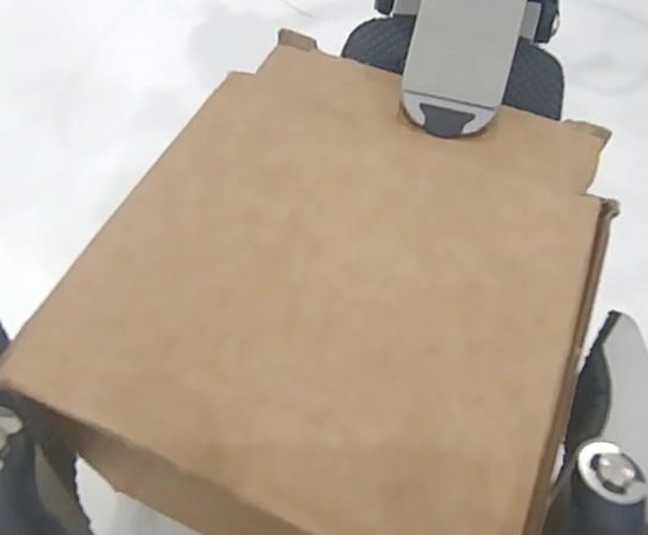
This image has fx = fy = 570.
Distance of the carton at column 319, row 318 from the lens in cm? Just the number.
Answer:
9.4
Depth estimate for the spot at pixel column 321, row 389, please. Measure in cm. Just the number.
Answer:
8.7
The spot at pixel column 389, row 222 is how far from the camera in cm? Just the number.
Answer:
10.6
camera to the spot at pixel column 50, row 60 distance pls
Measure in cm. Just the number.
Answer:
24.3
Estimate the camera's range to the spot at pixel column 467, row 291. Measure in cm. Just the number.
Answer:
9.8
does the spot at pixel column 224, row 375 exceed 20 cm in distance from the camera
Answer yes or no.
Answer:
No
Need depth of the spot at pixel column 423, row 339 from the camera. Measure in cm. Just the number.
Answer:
9.2
